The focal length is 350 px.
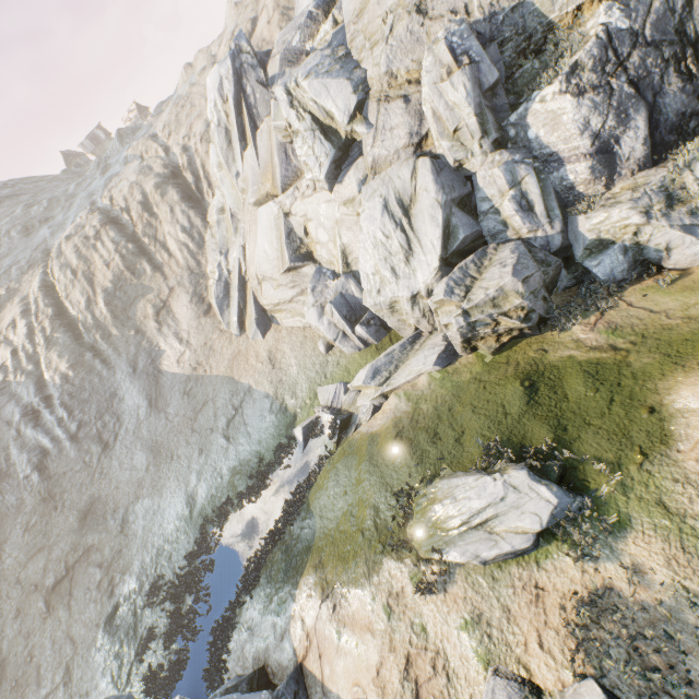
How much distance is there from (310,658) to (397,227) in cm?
1431

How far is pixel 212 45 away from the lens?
4925 centimetres

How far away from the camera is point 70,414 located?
26031 mm

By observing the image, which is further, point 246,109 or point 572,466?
point 246,109

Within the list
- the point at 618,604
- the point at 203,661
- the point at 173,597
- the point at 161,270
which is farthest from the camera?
the point at 161,270

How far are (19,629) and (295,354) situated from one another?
20.9 meters

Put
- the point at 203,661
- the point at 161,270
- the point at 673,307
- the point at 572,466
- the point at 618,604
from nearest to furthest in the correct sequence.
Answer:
the point at 618,604 → the point at 572,466 → the point at 673,307 → the point at 203,661 → the point at 161,270

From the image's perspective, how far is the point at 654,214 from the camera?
923 cm

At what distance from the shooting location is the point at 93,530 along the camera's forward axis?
68.8 feet

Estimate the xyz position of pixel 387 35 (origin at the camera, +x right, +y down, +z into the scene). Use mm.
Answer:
(1453, -12108, 13477)

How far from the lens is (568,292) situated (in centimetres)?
1159

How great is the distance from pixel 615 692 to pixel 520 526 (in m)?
2.73

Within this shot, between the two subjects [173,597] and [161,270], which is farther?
[161,270]

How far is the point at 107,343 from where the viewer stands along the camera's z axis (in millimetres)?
28391

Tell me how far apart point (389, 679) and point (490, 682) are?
8.25 feet

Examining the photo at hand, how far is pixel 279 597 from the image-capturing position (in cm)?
1175

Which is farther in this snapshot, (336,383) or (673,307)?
(336,383)

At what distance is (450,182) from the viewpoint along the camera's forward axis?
508 inches

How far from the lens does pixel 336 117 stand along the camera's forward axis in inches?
607

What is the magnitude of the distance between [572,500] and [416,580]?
4.12 meters

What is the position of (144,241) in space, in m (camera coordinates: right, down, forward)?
(-18.74, -9.85, 31.98)

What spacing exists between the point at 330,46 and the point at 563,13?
10.3 meters

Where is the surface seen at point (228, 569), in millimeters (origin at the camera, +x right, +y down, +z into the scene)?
(-5234, 9544, 15156)
